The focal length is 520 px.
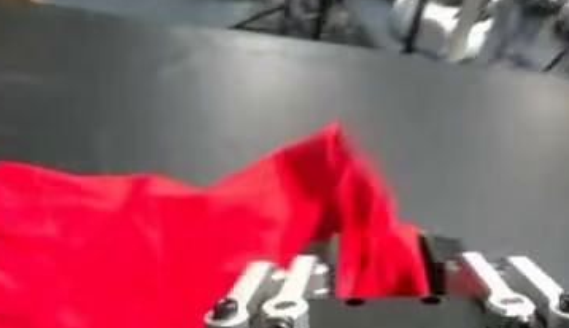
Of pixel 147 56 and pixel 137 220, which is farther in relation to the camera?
pixel 147 56

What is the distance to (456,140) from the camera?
49.9cm

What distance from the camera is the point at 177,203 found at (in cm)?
30.0

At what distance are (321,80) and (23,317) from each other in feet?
1.209

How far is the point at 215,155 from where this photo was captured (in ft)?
1.342

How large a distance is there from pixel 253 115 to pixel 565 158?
0.325 m

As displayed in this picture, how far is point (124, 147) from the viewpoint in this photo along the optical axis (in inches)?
15.62

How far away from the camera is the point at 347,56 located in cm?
60.8

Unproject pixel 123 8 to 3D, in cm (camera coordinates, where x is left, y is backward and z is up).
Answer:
(78.3, -265.6, 76.6)

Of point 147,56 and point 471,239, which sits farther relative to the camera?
point 147,56

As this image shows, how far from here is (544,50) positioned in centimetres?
335.1

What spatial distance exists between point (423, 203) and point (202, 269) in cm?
19.4

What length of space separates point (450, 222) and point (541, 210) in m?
0.099

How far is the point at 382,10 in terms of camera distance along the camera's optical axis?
342.9 cm

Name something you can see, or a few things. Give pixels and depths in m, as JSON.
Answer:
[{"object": "red T-shirt", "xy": [91, 284], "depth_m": 0.261}]

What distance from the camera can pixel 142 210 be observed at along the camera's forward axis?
292 mm

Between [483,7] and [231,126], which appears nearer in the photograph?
[231,126]

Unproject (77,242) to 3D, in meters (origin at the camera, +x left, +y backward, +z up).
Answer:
(0.099, -0.273, -0.037)
